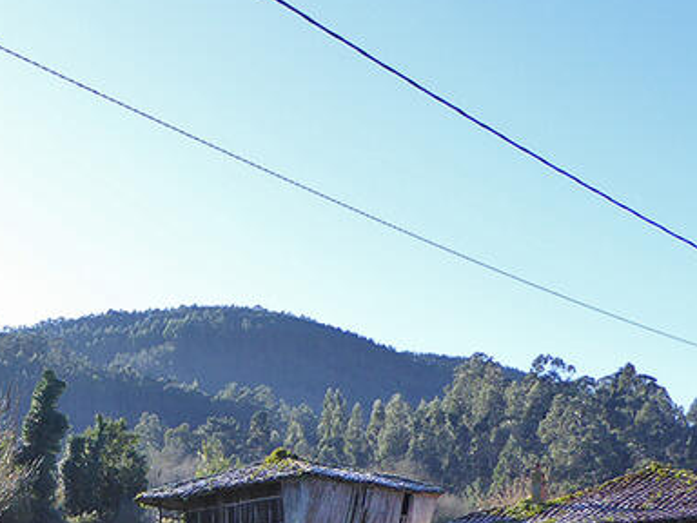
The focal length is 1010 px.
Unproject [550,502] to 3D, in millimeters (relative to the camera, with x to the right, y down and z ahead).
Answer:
(7650, 9129, 37729)

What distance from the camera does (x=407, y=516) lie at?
40.7m

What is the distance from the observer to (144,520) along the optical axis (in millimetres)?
60214

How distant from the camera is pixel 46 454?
55337mm

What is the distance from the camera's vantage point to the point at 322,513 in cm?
3702

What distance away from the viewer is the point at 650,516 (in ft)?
106

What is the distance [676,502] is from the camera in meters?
33.0

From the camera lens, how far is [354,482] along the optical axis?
38177 mm

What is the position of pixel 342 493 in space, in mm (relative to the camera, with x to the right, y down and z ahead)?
(-255, 8895, 38043)

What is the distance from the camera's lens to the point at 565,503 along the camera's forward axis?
120 feet

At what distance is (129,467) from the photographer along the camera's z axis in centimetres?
5627
